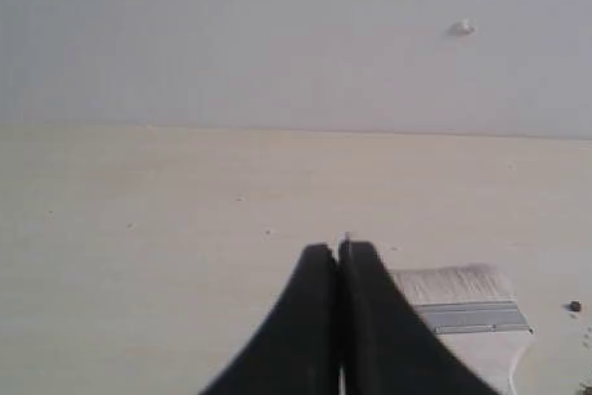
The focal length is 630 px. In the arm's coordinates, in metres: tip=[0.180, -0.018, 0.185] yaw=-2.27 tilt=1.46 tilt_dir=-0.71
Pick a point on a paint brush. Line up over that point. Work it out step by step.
Paint brush: at (467, 324)
Spot straight below the gripper: below the image
Gap right in the image ≈ 0.110 m
Gap up in the image ≈ 0.230 m
Image right, in the arm's axes = (cos(yaw), sin(yaw)) = (cos(-2.27), sin(-2.27)) = (-0.644, -0.765)
Image up, in the arm's axes = (-sin(yaw), cos(yaw)) = (0.765, -0.644)
Move = gap right × image right + gap up × image up = 0.110 × (-0.644, -0.765) + 0.230 × (0.765, -0.644) = (0.105, -0.232) m
Goal = tip + move = (0.180, -0.018) + (0.105, -0.232) = (0.285, -0.250) m
Distance to move = √(0.105² + (-0.232)²) = 0.255 m
Lined up to begin with (within 0.02 m)? 0.255 ≥ 0.02, so no
